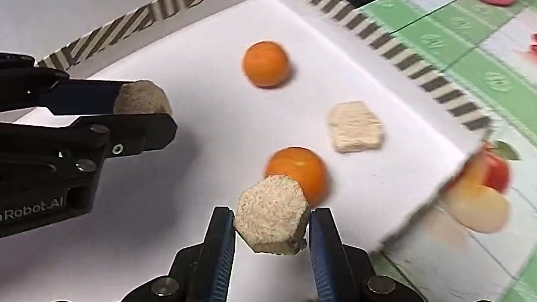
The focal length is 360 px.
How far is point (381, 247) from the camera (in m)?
0.17
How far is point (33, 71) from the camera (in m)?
0.15
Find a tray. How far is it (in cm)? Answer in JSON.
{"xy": [187, 41], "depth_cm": 27.0}
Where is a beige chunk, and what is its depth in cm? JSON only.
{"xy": [271, 217], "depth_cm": 11.1}
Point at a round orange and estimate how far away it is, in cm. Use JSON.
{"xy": [300, 165], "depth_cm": 17.3}
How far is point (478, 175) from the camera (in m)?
0.20
